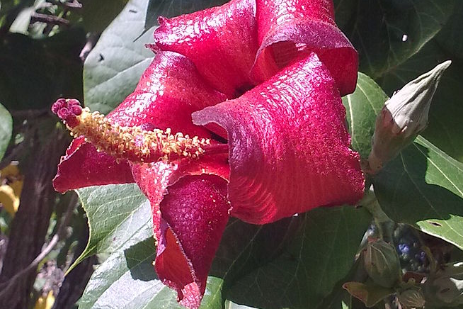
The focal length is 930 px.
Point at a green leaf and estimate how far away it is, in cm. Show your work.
Location: (306, 262)
Opposite edges: (248, 305), (368, 212)
Size in pixels = √((368 - 248)² + (305 - 212)²) = 152 px
Real size ≈ 6.0 cm
Depth = focal length × real size / size in pixels = 930 × 6.0 / 152 = 36.7 cm
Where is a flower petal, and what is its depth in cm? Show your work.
Location: (287, 144)
Opposite edges: (286, 215), (290, 65)
Size in pixels = √((290 - 286)² + (215 - 65)²) = 150 px
Real size ≈ 4.5 cm
Depth = focal length × real size / size in pixels = 930 × 4.5 / 150 = 27.9 cm
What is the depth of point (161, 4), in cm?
44.8
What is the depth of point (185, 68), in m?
0.34
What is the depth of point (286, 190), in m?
0.28
